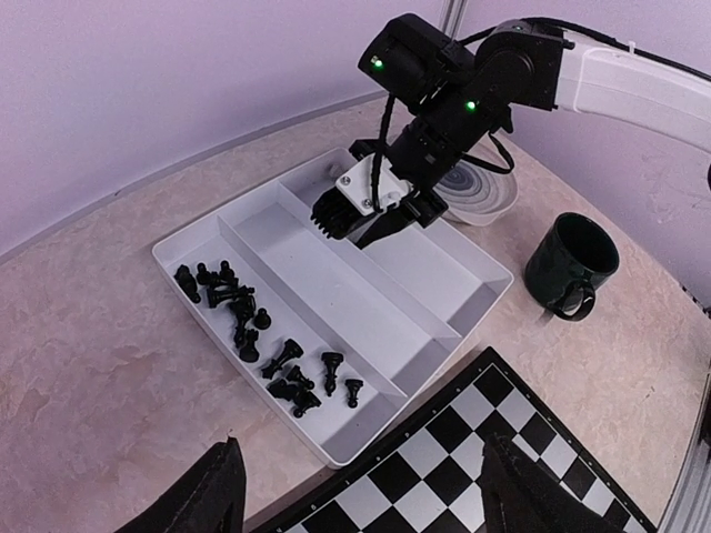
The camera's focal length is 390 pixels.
Operator: Work out how far the spot at (237, 235) is from the camera's viewpoint. Measure in cm.
Robot: 38.1 centimetres
Operator: Can you tell how far the spot at (679, 122) is from the camera, in cm?
Robot: 20.9 centimetres
Operator: closest to cam between the spot at (661, 317) and the spot at (41, 153)?
Robot: the spot at (41, 153)
Operator: Tell me the distance between the camera and the spot at (690, 243). Measure in cm.
Robot: 51.8 centimetres
Operator: Checking: how far is the spot at (342, 247) from my camera right now, in cm?
Robot: 40.9 centimetres
Operator: Where along the depth axis is the spot at (528, 51), counting from the camera, in cm?
Robot: 24.0 centimetres
